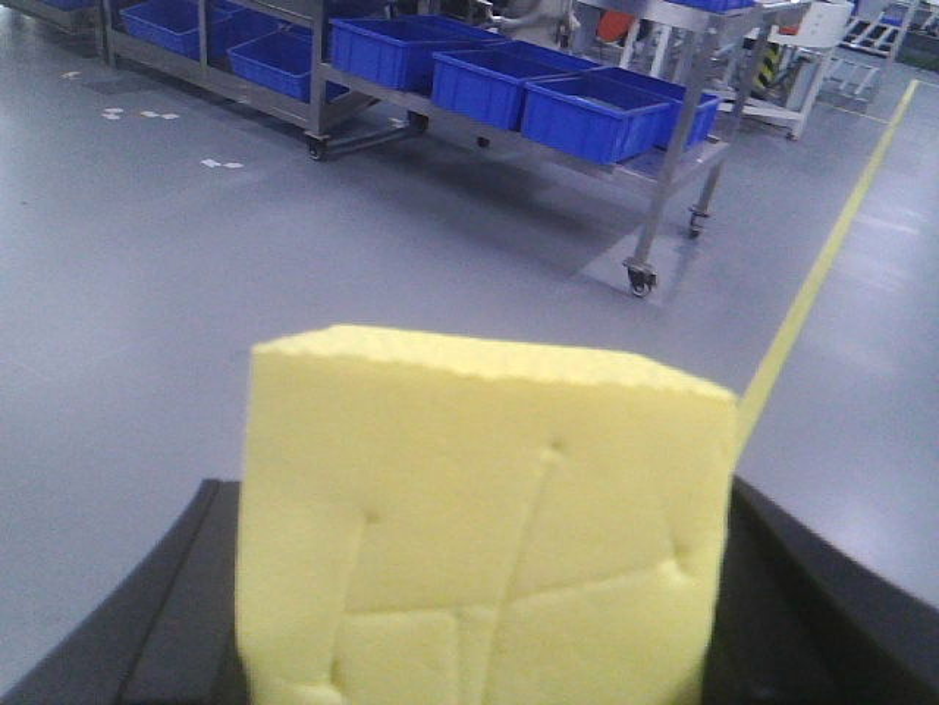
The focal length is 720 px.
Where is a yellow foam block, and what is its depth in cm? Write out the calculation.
Position in the image: (484, 500)
Edge pixels: (239, 509), (725, 547)
Size in pixels = sqrt((725 - 239)^2 + (547 - 509)^2) = 487 px
Actual size ≈ 5.8 cm
Depth = focal length * actual size / size in pixels = 720 * 5.8 / 487 = 8.6 cm
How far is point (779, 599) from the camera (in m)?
0.091
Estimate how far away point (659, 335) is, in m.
2.114
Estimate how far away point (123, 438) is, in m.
1.481
